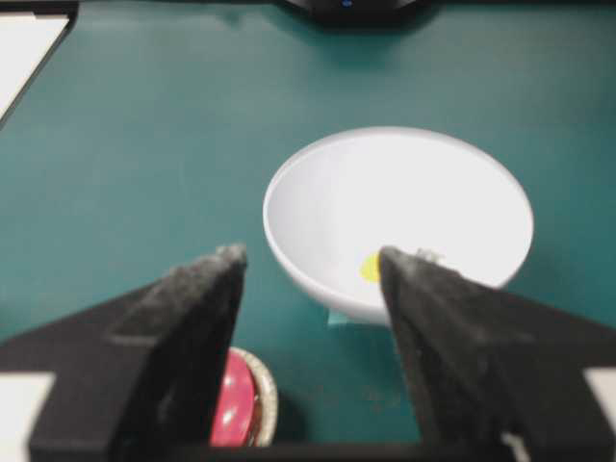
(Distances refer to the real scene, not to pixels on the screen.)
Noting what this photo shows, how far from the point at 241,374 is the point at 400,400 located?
91 millimetres

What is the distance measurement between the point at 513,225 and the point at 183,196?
0.791ft

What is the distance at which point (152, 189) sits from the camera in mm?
481

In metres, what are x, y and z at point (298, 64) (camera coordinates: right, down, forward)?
(-0.005, -0.176, 0.623)

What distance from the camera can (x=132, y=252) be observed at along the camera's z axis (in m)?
0.430

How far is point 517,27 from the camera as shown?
664mm

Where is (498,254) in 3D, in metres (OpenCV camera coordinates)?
(0.111, 0.008, 0.359)

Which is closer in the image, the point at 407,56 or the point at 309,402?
the point at 309,402

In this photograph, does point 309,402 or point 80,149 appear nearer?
point 309,402

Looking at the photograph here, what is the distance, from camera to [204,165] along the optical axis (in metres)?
0.503

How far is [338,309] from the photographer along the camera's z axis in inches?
12.38

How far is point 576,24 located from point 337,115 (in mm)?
308

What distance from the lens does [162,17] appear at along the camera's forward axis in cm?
71.9

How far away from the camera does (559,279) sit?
39.6cm

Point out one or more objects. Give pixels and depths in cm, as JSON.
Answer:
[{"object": "green table", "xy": [145, 145], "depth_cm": 52.6}, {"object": "yellow hexagonal prism block", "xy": [369, 268], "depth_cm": 38.6}, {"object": "spoon", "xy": [231, 411], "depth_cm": 29.5}, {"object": "bowl", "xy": [398, 220], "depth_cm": 42.1}]

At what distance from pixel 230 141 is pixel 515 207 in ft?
0.827

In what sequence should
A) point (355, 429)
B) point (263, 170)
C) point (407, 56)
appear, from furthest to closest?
1. point (407, 56)
2. point (263, 170)
3. point (355, 429)

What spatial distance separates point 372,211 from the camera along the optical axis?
42.0 cm
